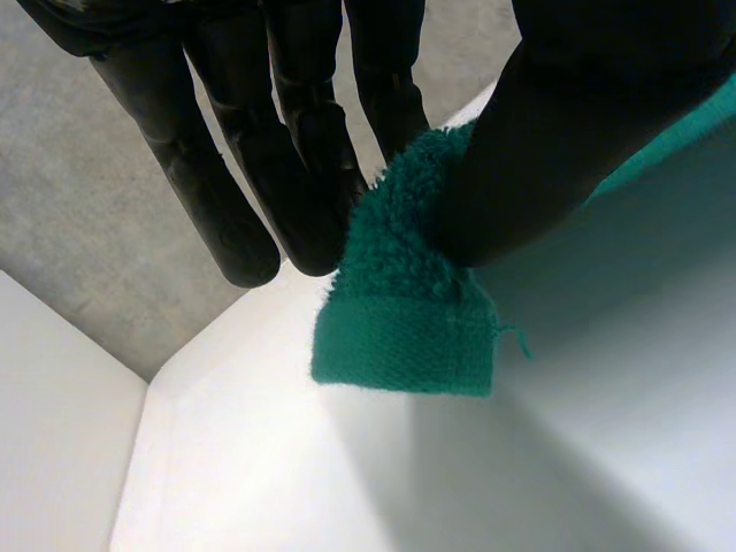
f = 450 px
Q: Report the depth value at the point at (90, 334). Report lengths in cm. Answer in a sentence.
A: The point at (90, 334) lies at roughly 63.4 cm from the camera.
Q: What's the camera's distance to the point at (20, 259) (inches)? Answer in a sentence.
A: The camera is separated from the point at (20, 259) by 22.9 in.
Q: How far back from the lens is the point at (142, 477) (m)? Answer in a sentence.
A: From the lens, the point at (142, 477) is about 0.445 m away.
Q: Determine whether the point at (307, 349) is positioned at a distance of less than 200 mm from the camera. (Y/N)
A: N.
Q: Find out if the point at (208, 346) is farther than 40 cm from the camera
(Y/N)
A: Y.
